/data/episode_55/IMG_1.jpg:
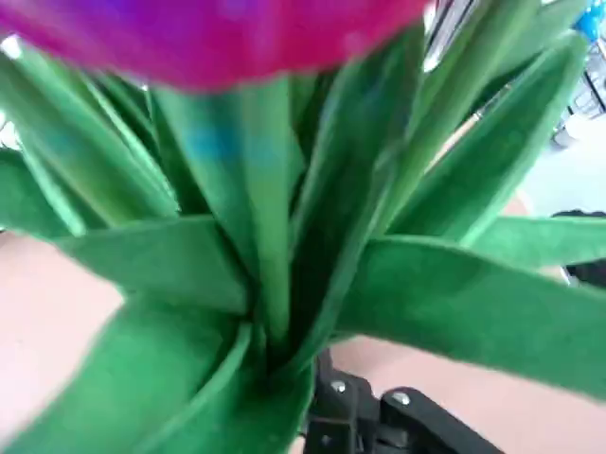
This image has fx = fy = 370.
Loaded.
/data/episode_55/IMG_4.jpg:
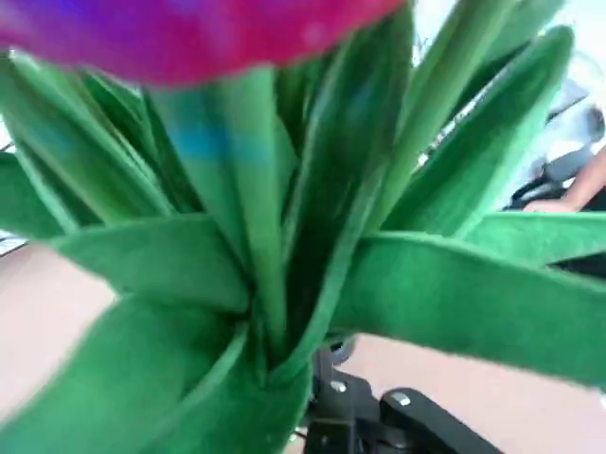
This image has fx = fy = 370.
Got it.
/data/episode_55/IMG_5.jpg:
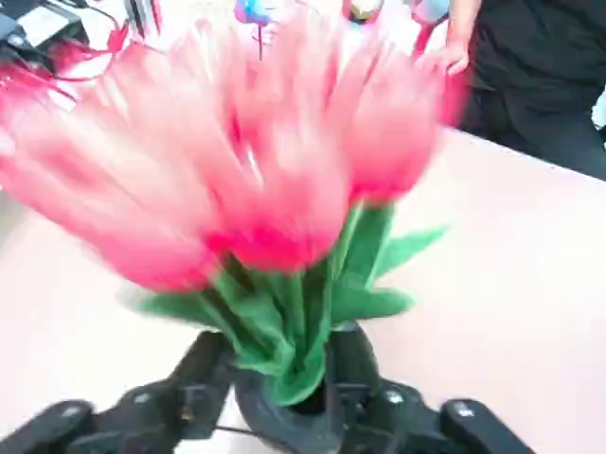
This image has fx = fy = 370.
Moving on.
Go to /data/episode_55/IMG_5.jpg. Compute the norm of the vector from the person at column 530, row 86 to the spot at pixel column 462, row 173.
58.3 centimetres

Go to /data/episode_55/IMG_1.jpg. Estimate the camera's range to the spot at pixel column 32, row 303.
62.1 centimetres

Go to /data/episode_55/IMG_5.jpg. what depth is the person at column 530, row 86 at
95.3 centimetres

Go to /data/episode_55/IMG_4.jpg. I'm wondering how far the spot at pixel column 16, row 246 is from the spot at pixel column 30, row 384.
23.8 centimetres

